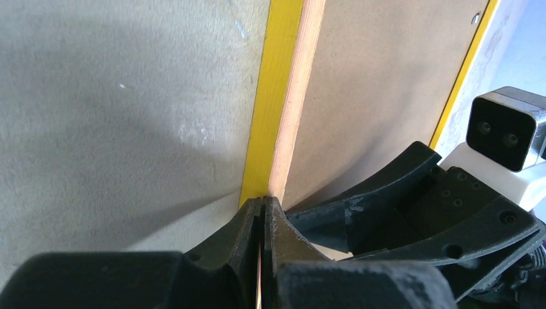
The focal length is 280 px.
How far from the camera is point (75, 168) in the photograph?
0.10 m

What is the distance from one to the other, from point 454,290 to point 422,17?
8.18 inches

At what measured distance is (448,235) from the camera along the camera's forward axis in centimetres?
14.5

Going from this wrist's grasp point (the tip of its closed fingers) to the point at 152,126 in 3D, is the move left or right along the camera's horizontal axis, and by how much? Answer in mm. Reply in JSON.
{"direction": "left", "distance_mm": 41}

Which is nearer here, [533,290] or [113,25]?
[113,25]

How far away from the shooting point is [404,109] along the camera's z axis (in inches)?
10.99

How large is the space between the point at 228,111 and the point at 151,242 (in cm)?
7.2

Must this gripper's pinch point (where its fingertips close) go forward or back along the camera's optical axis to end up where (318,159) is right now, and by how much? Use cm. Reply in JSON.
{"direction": "forward", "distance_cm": 5.3}

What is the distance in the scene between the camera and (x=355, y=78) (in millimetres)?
194

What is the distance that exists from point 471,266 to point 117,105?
0.18m

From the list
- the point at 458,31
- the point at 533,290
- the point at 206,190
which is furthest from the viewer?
the point at 458,31

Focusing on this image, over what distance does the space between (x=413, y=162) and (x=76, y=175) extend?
0.19 m

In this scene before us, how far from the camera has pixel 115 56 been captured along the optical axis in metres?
0.09

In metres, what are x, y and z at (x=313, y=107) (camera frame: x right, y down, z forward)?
(0.023, -0.031, 0.173)

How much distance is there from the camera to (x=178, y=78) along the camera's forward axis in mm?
107

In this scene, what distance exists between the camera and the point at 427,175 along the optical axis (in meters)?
0.19

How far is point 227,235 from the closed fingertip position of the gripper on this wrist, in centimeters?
5.9

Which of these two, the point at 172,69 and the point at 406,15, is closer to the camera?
the point at 172,69

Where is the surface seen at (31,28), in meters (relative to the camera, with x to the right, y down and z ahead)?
(-0.066, -0.035, 0.074)

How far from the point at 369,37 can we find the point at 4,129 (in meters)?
0.19

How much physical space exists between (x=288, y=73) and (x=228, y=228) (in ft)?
0.24

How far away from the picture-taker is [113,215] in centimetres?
11.1

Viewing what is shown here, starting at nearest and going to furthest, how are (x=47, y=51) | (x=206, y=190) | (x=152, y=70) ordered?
(x=47, y=51)
(x=152, y=70)
(x=206, y=190)

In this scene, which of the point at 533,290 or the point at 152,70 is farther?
the point at 533,290

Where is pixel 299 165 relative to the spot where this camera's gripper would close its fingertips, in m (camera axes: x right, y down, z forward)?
(0.023, -0.019, 0.039)

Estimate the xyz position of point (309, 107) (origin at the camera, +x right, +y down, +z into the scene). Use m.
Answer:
(0.020, -0.030, 0.170)

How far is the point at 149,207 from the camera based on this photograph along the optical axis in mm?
121
